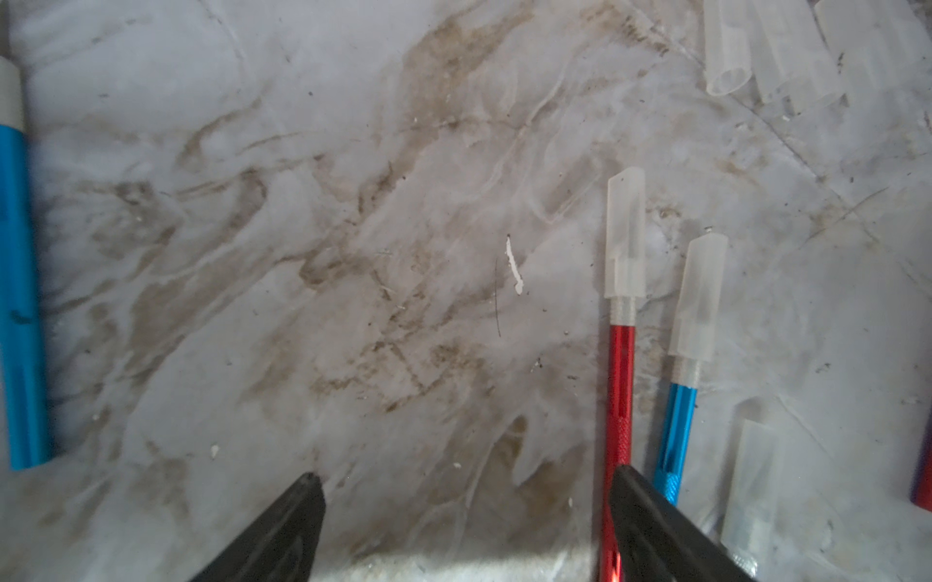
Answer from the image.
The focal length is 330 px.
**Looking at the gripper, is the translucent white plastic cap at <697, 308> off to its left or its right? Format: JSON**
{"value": "right"}

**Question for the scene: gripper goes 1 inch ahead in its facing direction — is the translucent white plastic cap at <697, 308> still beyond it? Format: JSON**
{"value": true}

